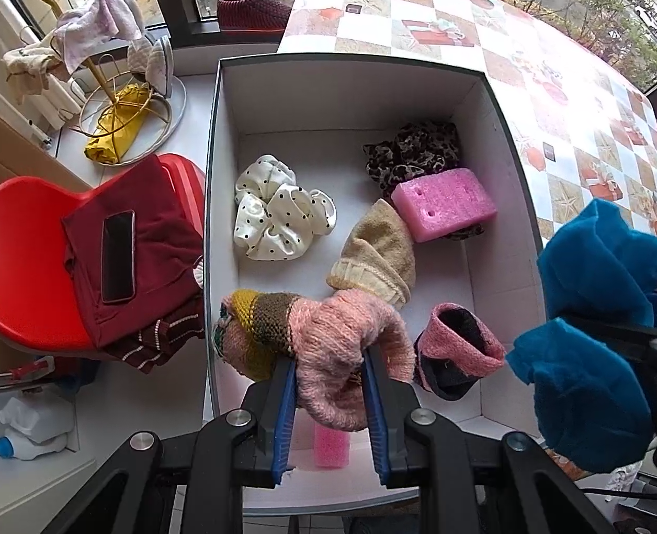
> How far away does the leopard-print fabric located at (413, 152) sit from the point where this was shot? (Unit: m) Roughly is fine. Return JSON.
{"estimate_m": 0.25}
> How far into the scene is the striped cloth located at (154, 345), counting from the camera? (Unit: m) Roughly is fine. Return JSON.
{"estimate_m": 0.46}
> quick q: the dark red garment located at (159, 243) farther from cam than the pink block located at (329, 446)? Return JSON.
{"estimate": true}
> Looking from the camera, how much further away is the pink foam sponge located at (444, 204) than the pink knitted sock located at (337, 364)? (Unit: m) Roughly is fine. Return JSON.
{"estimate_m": 0.11}
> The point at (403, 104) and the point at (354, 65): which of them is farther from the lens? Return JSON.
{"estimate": "point at (403, 104)"}
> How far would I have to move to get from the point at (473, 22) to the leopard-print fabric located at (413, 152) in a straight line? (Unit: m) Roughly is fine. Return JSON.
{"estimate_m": 0.33}
